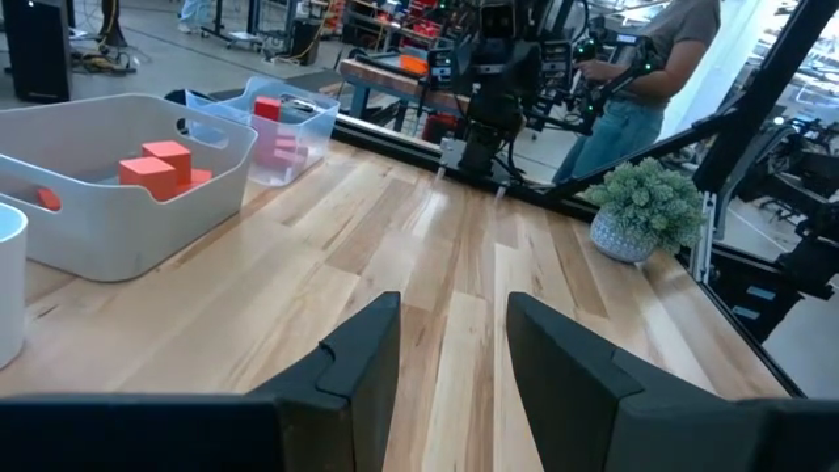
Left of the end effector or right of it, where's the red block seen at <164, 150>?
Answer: Left for the red block seen at <164, 150>.
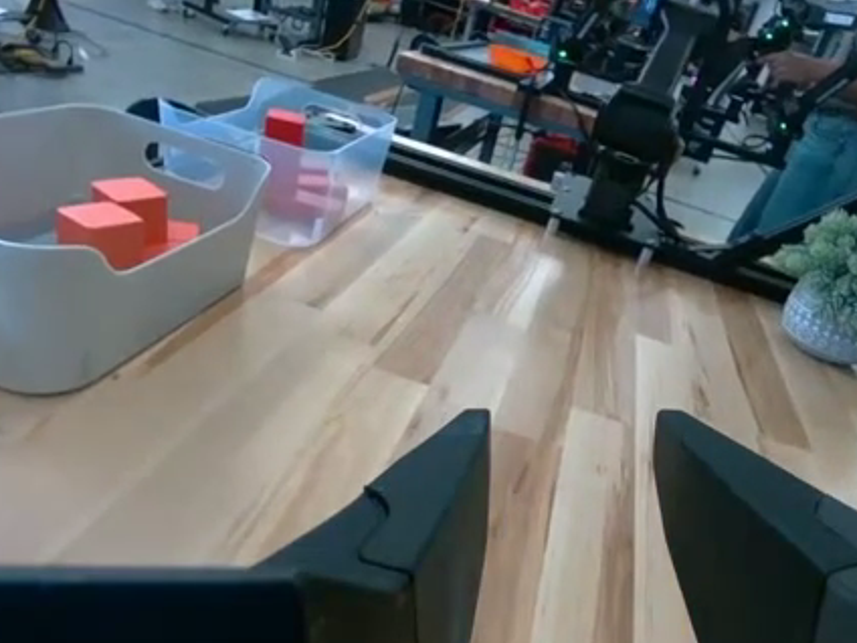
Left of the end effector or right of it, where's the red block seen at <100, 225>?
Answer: Left for the red block seen at <100, 225>.
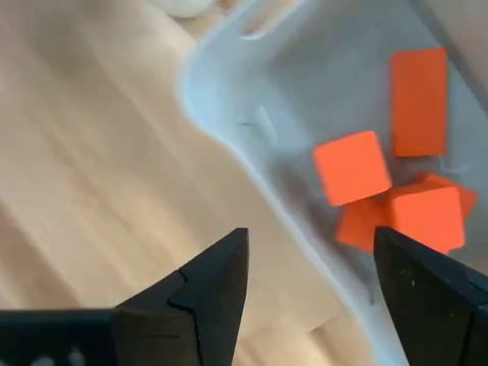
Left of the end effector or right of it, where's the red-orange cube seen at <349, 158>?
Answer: Right for the red-orange cube seen at <349, 158>.
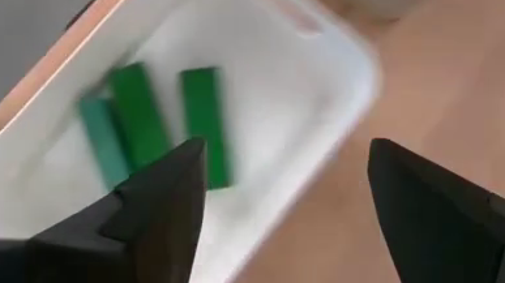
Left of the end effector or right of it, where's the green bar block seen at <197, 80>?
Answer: Left for the green bar block seen at <197, 80>.
